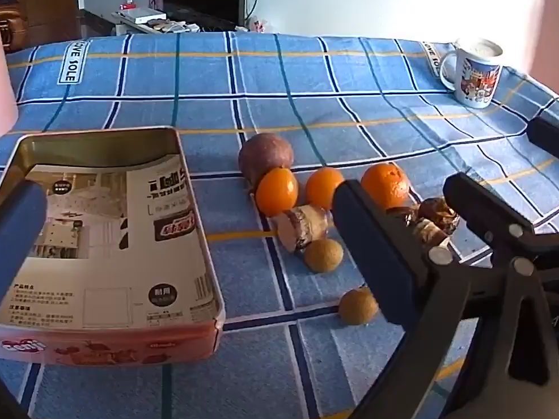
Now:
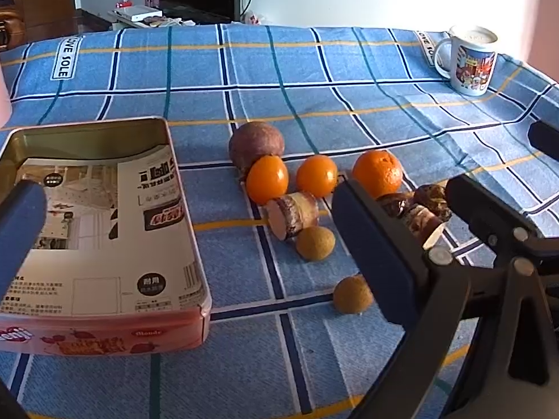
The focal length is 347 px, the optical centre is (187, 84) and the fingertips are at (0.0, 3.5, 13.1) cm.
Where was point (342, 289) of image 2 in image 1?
[348, 300]
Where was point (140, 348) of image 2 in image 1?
[153, 359]
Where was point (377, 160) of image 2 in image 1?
[385, 173]
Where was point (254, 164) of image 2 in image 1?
[264, 176]
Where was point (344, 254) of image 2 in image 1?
[351, 266]
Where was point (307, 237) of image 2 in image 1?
[316, 249]
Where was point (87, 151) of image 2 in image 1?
[96, 158]
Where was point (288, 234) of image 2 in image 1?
[298, 246]
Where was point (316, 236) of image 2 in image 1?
[325, 249]
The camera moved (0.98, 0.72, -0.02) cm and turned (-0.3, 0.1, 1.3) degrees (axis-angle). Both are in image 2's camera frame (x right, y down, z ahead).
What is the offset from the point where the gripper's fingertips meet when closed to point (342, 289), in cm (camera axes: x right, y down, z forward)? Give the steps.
In image 1: (348, 300)
Lens distortion: too large to triangulate
Depth by eye ≈ 16.8 cm
Right of the camera ≈ 9.4 cm
Down from the camera ≈ 12.4 cm
From the fingertips = (right, down, depth) - fingertips = (9.4, 12.4, 16.8) - (0.0, 3.5, 13.1) = (9.4, 8.9, 3.7) cm
Would the fingertips close on that exact spot? no
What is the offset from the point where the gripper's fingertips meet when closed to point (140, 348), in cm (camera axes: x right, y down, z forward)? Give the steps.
In image 1: (153, 359)
Lens distortion: too large to triangulate
Depth by eye ≈ 14.8 cm
Right of the camera ≈ -2.6 cm
Down from the camera ≈ 14.5 cm
From the fingertips = (right, down, depth) - fingertips = (-2.6, 14.5, 14.8) - (0.0, 3.5, 13.1) = (-2.6, 11.0, 1.7) cm
Would the fingertips close on that exact spot? no
